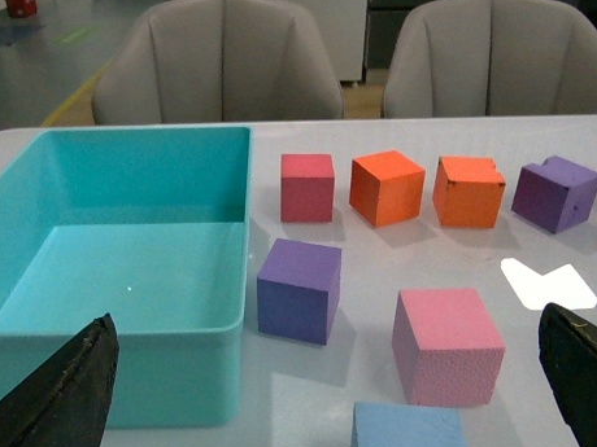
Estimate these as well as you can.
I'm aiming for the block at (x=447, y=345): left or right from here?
Should be right.
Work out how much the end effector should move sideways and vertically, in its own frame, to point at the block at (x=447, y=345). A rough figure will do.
You'd move 0.11 meters right and 0.19 meters down.
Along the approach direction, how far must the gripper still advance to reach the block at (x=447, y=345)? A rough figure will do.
Approx. 0.17 meters.
